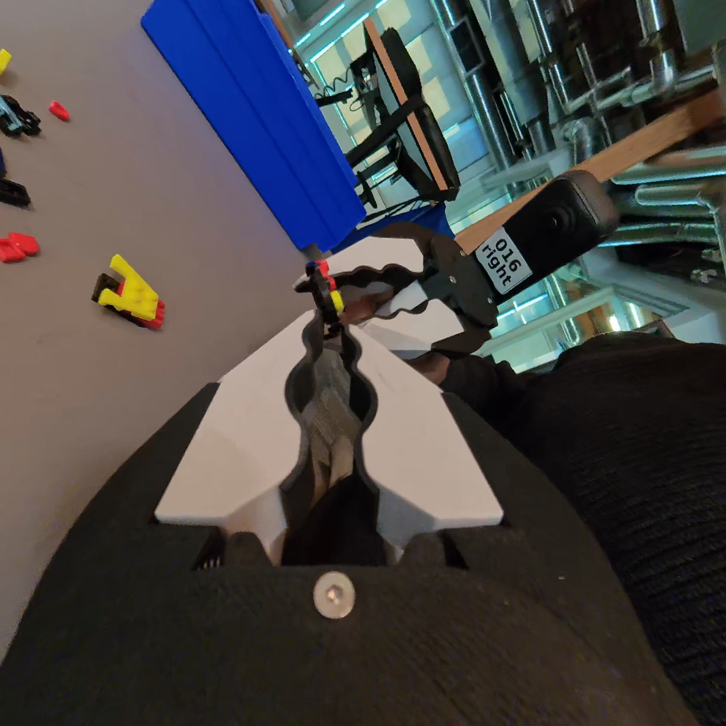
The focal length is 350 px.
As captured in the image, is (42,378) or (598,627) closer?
(598,627)

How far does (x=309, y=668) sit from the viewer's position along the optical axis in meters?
0.044

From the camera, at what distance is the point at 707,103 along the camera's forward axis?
229.0 cm

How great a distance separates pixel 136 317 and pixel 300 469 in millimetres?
136

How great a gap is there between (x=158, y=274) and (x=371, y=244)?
122 millimetres

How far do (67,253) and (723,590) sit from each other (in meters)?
0.317

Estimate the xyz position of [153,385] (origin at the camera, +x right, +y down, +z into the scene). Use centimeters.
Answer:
(-9.8, 1.0, 15.7)

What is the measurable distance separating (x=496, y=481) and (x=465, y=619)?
0.029 metres

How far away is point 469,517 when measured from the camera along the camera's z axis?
0.218ft

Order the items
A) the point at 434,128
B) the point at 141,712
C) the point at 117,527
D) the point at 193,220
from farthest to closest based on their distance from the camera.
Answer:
the point at 434,128 > the point at 193,220 > the point at 117,527 > the point at 141,712

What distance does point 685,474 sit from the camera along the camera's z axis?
210 mm

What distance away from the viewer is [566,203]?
205 mm

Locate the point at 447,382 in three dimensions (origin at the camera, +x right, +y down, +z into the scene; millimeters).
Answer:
(81, 17, 350)

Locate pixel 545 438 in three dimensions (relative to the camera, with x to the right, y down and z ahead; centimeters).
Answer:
(14.0, 5.8, 28.6)

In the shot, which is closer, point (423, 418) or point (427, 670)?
point (427, 670)

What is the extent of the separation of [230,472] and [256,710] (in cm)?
3.8

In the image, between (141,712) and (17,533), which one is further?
(17,533)

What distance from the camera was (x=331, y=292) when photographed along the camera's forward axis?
144mm

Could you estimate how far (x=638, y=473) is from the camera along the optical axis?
222mm

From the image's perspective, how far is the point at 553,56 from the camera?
11.510 ft

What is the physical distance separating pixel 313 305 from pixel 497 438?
0.355 meters

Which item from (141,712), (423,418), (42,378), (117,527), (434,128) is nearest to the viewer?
(141,712)

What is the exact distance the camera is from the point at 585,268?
402.6 centimetres
